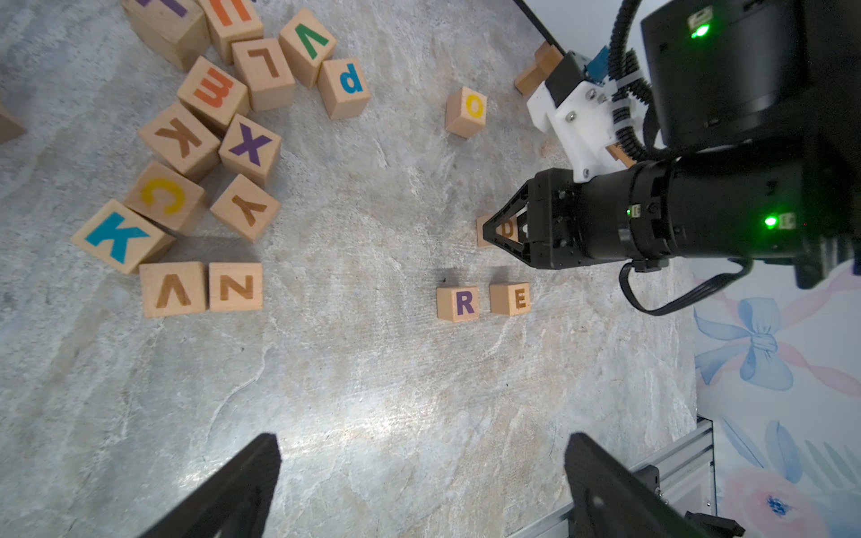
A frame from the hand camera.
**Question:** Left of the end effector or right of it, where's the light-wood letter block seen at 234,279?
**Answer:** left

**Question:** What translation, sideways and vertical only, points the jaws at the wooden block seen at 118,236, in metres? No need to be exact. Digits only. Use signs: + is right and up.
**Answer:** [-0.17, +0.03]

**Question:** would 0.2 meters of forward travel leave the gripper short of the light-wood letter block seen at 234,279
**Answer:** no

